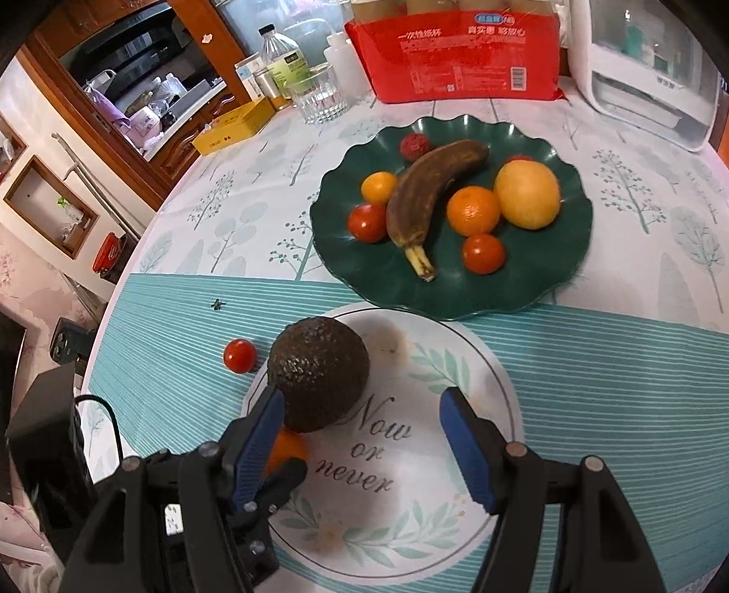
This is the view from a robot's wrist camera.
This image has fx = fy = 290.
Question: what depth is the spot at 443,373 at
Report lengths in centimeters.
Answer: 17.6

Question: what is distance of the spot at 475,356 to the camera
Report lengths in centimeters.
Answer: 17.4

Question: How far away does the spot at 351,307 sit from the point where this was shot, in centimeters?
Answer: 22.0

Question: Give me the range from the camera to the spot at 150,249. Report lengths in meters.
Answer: 0.406

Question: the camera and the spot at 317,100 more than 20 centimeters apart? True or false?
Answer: True

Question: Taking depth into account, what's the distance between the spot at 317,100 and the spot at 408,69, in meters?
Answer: 0.151

